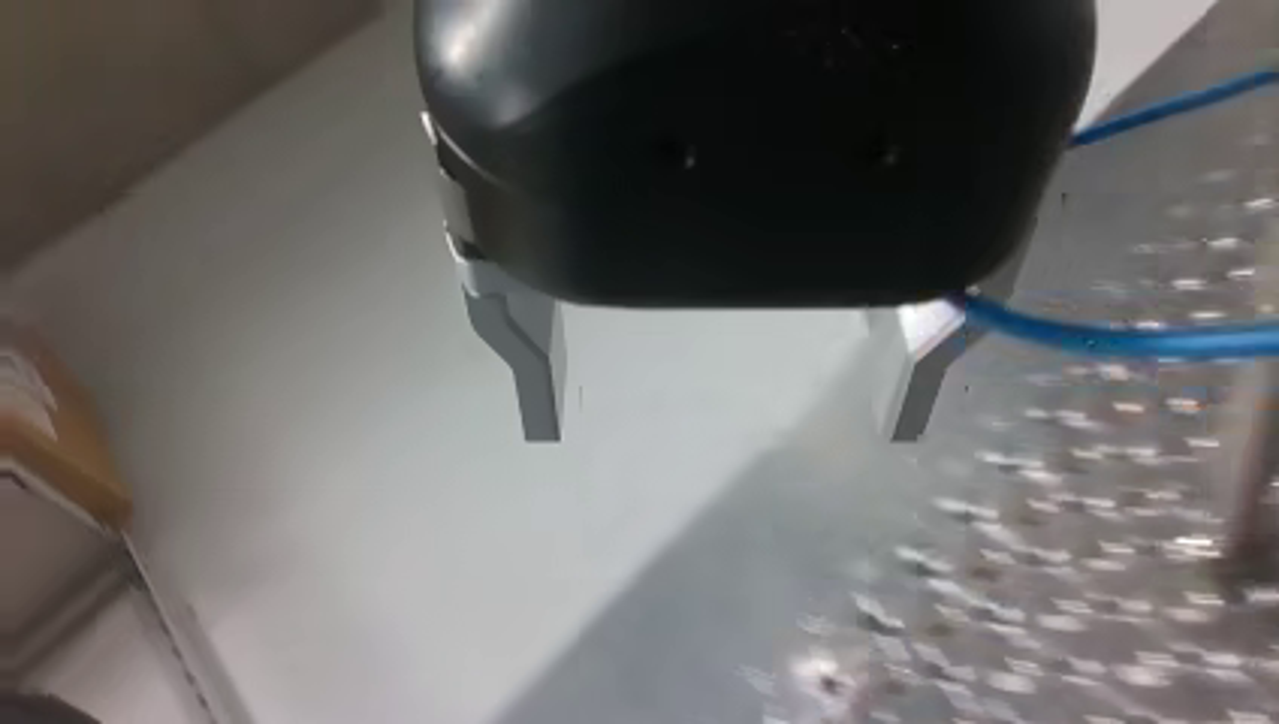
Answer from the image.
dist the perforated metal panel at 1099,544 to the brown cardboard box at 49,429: 56.3in
